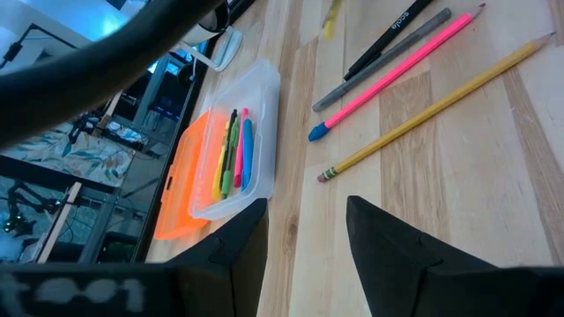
Input: Which is safer from a crop that removes the top part of the photo, the pink highlighter located at 245,110 or the black pen located at 371,55?
Output: The pink highlighter
Input: If a second camera were placed far out along the first camera's view direction, facing back at it, which object would it see as closer, the pink highlighter located at 245,110 or the black pen located at 371,55?
Output: The pink highlighter
Input: Someone told to hand over the left one of the black pen located at 371,55 and the pink highlighter located at 245,110, as seen in this photo, gives the black pen located at 371,55. Was that wrong?
Output: Yes
Input: If the pink highlighter located at 245,110 drifted to the right in the image, would it gain clearance from the black pen located at 371,55?
Output: No
